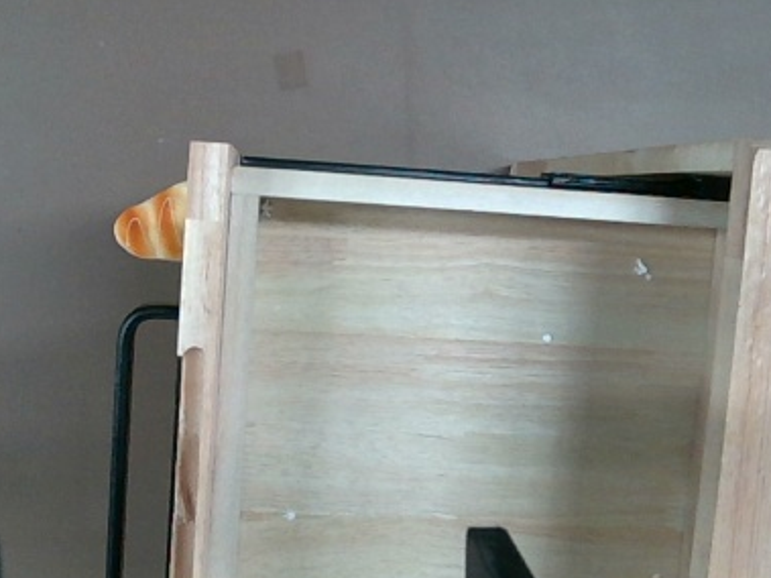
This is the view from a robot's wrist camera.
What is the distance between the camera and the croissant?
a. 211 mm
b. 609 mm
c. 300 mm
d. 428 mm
b. 609 mm

